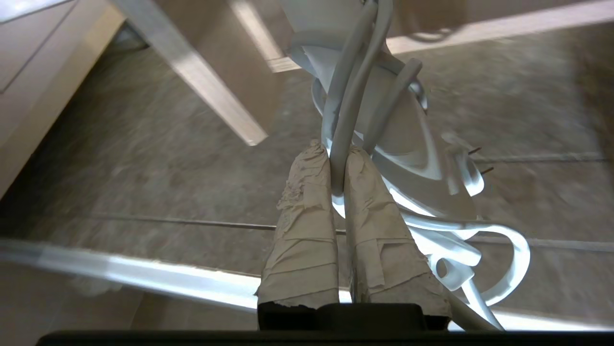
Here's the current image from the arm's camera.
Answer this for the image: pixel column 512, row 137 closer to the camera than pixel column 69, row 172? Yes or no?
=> yes
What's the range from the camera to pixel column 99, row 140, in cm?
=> 61.4
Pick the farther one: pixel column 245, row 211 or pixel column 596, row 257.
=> pixel column 245, row 211
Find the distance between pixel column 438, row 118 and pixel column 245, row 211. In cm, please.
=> 26.0
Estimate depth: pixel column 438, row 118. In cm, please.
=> 35.8
